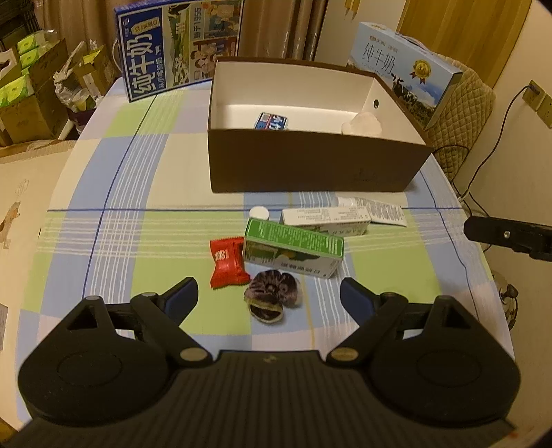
Q1. Depth reading at the brown box seen at [310, 165]?
A1. roughly 35.2 centimeters

Q2. does the spot at pixel [262, 229] exceed 50 centimeters in distance from the camera
A2. no

Q3. Tell me how far into the scene the spot at pixel [225, 94] sits, measured from the camera.
A3. roughly 48.7 centimeters

Q4. Determine whether the spot at pixel [283, 12] or the spot at pixel [82, 250] is closer to the camera.
A4. the spot at pixel [82, 250]

Q5. distance from camera to the spot at pixel [300, 116]?
A5. roughly 51.8 centimeters

Q6. Is distance camera to the spot at pixel [456, 224] smaller than 100 centimeters?
A6. yes

Q7. How far from the brown box seen at [310, 165] is the spot at pixel [82, 250]?
A7. roughly 35.0 centimeters

